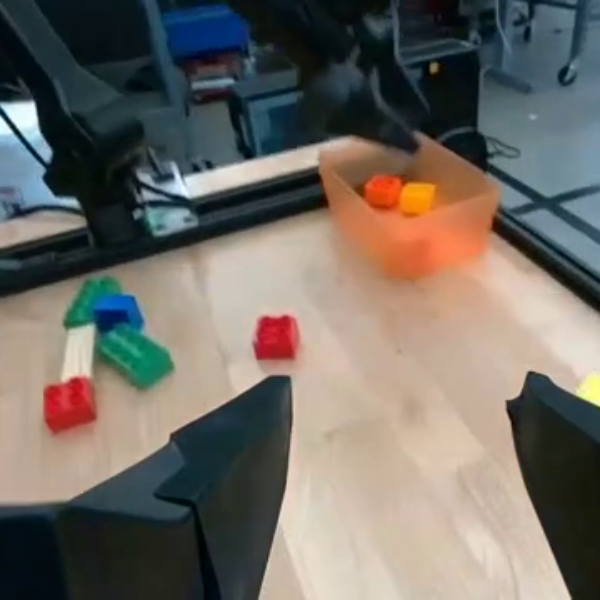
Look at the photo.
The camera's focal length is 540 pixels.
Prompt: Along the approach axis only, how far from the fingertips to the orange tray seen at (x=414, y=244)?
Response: About 38.1 centimetres

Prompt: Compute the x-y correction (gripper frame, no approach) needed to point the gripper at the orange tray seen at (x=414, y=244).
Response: Right 4.5 centimetres, down 6.6 centimetres

